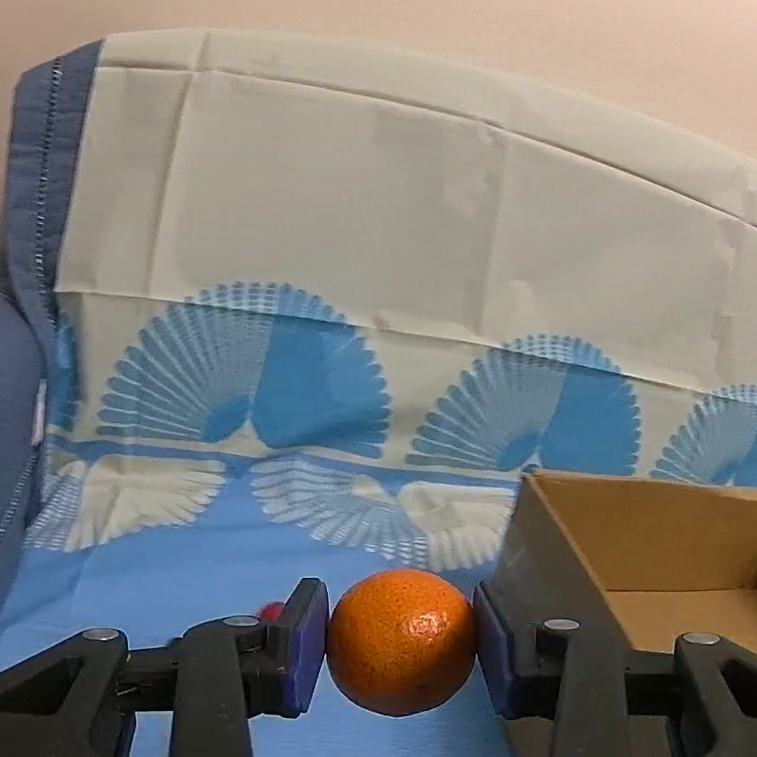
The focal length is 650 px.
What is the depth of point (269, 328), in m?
0.576
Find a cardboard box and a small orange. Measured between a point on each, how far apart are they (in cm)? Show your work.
Cardboard box: at (650, 561), depth ≈ 49.7 cm
Small orange: at (400, 636), depth ≈ 13.3 cm
Difference across the image ≈ 21.0 cm
Depth difference = 49.7 - 13.3 = 36.4 cm
Distance = √(difference across the image² + depth difference²) = √(21.0² + 36.4²) = 42.0 cm
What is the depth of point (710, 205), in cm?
66.8
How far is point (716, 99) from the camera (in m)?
0.756
